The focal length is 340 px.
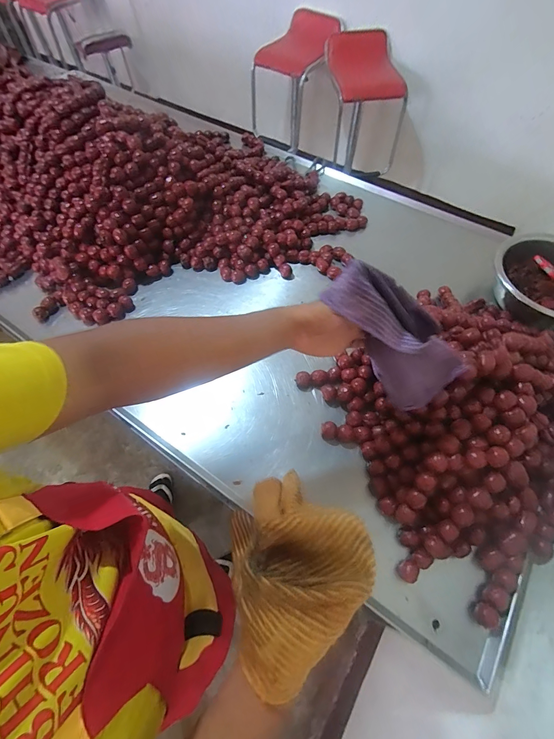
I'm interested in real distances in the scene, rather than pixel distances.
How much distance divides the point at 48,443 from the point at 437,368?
1.815 meters

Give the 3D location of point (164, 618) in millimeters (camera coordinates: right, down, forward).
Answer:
(-127, 280, 378)

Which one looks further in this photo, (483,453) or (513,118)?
(513,118)

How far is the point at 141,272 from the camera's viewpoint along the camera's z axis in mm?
941

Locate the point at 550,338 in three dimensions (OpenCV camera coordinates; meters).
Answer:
(0.577, -0.066, 0.711)

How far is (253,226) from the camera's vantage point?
0.978 meters

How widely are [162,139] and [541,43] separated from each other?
6.643ft

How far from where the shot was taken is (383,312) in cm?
46.1

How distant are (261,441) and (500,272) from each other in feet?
2.497

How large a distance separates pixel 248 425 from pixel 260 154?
104.4cm

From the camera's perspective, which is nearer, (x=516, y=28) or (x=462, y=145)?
(x=516, y=28)

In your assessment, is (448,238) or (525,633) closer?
(525,633)

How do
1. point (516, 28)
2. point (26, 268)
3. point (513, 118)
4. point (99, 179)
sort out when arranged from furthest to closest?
1. point (513, 118)
2. point (516, 28)
3. point (26, 268)
4. point (99, 179)

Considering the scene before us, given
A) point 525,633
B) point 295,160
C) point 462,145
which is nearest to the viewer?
point 525,633

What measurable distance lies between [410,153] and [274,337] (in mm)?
2084

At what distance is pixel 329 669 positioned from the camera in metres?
1.209

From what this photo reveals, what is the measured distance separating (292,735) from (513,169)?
2.981 metres

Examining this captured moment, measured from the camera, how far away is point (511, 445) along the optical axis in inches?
23.02

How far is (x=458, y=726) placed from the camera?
0.586 meters

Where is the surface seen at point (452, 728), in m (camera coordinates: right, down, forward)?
(0.313, 0.640, 0.600)

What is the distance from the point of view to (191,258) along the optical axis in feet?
3.227

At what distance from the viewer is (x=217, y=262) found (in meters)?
0.979

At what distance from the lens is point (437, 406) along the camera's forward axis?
2.031 ft
